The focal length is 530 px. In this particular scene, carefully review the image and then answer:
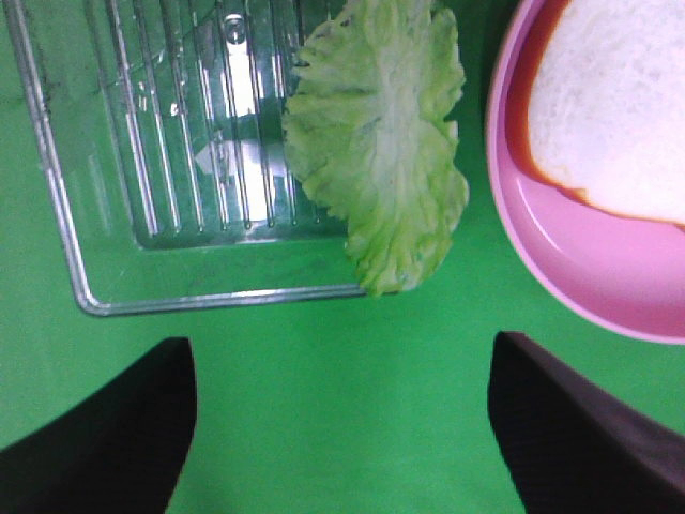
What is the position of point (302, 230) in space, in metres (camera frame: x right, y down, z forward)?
(-0.018, -0.001, 0.251)

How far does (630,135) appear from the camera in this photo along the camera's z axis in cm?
21.8

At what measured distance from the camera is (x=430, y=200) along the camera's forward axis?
169mm

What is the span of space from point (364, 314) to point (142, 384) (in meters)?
0.18

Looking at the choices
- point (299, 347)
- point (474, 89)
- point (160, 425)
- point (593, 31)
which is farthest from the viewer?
point (299, 347)

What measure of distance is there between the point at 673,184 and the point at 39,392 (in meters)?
0.32

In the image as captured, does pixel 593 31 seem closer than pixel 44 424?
Yes

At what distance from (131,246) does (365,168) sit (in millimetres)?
117

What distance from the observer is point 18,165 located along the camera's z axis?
0.23m

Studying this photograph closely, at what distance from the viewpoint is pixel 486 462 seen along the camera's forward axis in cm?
30.6

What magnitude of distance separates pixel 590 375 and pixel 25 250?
293mm

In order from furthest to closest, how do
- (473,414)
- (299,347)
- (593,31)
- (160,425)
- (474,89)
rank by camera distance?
(473,414) → (299,347) → (474,89) → (593,31) → (160,425)

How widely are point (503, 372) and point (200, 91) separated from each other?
0.571 feet

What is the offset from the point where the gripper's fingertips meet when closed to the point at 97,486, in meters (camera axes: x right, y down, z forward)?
(-0.034, 0.004, -0.046)

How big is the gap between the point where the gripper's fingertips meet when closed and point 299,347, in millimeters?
157

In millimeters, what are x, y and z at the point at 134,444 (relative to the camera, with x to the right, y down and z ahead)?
(-34, 35, 88)

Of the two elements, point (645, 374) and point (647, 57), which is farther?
point (645, 374)

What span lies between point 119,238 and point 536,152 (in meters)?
0.19

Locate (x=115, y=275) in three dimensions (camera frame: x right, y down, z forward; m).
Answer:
(-0.108, 0.020, 0.255)

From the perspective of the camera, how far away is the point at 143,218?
246 mm

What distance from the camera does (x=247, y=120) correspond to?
0.23 m

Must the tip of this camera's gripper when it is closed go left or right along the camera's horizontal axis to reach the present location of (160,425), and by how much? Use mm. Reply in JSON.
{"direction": "left", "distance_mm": 33}

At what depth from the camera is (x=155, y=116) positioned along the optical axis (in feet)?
0.76

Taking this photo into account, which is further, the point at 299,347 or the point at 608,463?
the point at 299,347

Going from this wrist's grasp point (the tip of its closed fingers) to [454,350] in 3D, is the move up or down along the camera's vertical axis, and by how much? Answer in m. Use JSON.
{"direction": "down", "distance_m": 0.030}

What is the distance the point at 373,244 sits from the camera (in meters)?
0.22

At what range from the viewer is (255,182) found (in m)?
0.24
